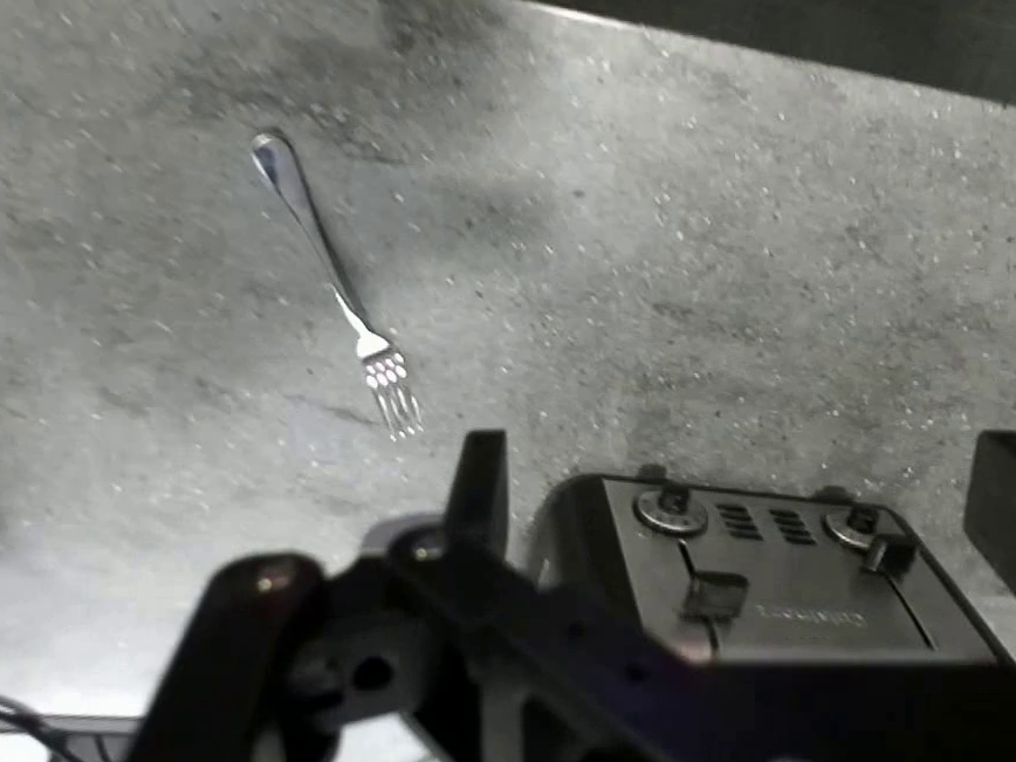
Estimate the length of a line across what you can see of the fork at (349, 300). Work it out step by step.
True span ≈ 21.1 cm
Opposite edges: (266, 131), (415, 433)
Span in the image = √((415 − 266)² + (433 − 131)²) = 337 px
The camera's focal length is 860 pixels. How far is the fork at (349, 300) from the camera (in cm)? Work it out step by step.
Distance from the camera = focal length × true span / span in the image = 860 × 21.1 / 337 = 53.8 cm
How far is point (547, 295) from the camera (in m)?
0.544
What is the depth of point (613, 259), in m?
0.539
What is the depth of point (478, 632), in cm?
9.4
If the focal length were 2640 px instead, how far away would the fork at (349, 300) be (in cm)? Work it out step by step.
Distance from the camera = focal length × true span / span in the image = 2640 × 21.1 / 337 = 165.3 cm
